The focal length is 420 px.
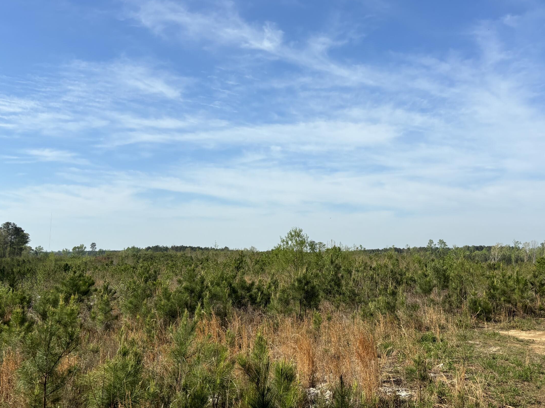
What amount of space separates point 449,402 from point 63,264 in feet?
83.6

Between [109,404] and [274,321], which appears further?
[274,321]

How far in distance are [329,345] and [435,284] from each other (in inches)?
343

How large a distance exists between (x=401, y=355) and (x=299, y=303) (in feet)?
13.8

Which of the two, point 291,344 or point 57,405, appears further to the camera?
point 291,344

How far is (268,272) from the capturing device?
22.0 meters

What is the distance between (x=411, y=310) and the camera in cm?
1236

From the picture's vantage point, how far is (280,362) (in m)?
3.83

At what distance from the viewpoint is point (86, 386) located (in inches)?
194

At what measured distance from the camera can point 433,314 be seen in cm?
1204

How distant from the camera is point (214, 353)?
4.95m

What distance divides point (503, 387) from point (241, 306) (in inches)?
290

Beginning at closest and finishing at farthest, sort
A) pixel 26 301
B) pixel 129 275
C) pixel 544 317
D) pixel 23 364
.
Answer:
pixel 23 364
pixel 26 301
pixel 544 317
pixel 129 275

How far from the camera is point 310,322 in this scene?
10811mm

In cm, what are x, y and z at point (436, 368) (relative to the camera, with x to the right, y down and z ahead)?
(303, 303, 765)

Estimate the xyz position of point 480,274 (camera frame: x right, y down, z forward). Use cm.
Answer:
(820, 281, 1599)

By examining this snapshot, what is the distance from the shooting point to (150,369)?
555 centimetres

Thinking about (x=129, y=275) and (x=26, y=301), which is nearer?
(x=26, y=301)

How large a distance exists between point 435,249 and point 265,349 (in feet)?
264

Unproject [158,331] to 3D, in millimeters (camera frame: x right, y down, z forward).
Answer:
(-2377, 2701, 9290)

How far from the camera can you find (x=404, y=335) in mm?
9614

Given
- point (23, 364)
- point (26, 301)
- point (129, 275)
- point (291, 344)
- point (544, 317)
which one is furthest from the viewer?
point (129, 275)

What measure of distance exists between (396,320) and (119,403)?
28.5 feet
